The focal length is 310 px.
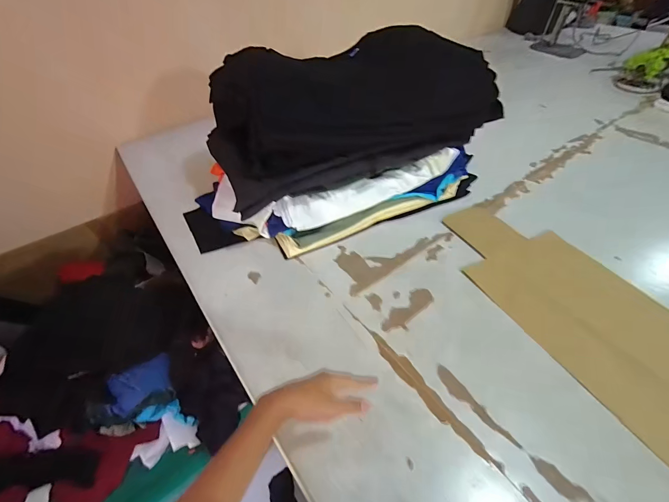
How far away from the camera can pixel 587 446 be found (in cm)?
41.9

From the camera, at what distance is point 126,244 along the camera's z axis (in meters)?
0.974

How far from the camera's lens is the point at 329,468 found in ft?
1.383

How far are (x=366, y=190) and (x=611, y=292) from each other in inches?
21.42

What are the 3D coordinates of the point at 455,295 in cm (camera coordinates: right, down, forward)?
(23.4, 8.7, 60.1)

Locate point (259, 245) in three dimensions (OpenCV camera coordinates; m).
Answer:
(-0.172, -0.011, 0.706)

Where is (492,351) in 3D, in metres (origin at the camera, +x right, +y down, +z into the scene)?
(0.263, 0.168, 0.516)

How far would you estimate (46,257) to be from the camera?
1133 millimetres

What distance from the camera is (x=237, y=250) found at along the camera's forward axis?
0.703 metres

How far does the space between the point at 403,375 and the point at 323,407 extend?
205 millimetres

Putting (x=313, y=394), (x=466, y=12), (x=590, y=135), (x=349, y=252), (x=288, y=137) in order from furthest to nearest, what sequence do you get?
(x=466, y=12) → (x=590, y=135) → (x=349, y=252) → (x=288, y=137) → (x=313, y=394)

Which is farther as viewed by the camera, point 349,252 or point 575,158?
point 575,158

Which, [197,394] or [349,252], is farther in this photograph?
[197,394]

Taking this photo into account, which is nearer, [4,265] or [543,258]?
[543,258]

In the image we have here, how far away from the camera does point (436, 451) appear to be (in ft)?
1.412

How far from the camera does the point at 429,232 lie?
0.766m

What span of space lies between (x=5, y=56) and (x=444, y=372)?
5.784 ft

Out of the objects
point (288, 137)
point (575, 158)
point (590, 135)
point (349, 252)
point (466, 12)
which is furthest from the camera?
point (466, 12)

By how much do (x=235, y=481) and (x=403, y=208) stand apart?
0.637 meters

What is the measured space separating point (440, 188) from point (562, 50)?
1705 mm

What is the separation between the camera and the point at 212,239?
72.8 cm

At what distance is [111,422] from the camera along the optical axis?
704 millimetres

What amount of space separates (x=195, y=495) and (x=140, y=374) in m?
0.517
